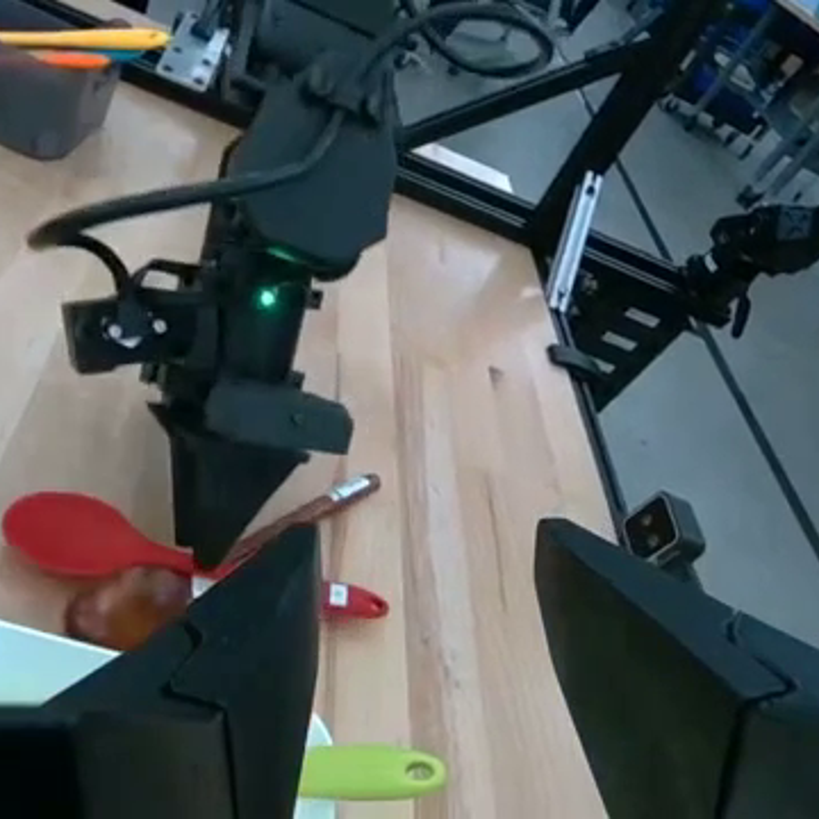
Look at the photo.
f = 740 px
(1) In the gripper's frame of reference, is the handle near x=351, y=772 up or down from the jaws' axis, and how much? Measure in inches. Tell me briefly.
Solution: About 6 inches down.
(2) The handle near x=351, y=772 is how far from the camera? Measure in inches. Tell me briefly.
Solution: I'd say 10 inches.
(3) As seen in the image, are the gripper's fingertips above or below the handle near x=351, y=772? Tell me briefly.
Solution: In the image, the gripper's fingertips are above the handle near x=351, y=772.
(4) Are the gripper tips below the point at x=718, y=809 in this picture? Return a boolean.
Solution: False.
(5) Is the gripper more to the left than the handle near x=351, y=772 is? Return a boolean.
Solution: False
